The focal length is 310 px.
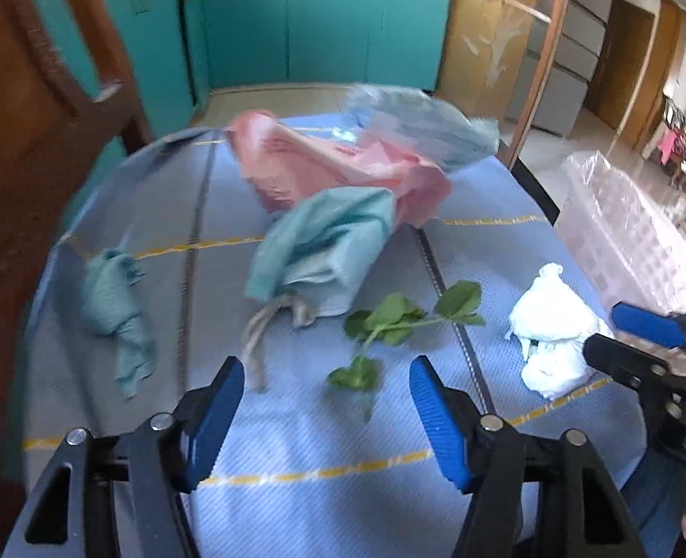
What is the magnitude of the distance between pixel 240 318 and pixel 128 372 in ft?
0.250

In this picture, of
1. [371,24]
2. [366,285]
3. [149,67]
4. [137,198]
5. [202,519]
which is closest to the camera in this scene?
[202,519]

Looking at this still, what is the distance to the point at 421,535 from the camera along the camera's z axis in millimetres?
107

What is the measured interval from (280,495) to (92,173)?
24.5 centimetres

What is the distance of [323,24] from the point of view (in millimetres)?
1164

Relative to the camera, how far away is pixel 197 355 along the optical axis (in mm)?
156

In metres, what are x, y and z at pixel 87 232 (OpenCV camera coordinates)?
(-0.199, -0.038, 0.181)

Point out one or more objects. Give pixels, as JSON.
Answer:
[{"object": "leafy sprig", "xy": [389, 327]}]

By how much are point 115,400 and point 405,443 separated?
6.32 inches

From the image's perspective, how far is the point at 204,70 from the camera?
114.8 cm

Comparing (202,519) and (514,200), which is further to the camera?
(514,200)

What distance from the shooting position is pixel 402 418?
144 millimetres

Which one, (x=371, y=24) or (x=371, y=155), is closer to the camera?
(x=371, y=155)

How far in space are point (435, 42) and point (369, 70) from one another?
0.416 metres

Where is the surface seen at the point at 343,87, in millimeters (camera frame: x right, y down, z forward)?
(13, -1041, 1471)

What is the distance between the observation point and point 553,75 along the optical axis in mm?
1243

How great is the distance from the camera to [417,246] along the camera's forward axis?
0.213 meters

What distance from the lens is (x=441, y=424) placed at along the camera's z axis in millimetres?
79
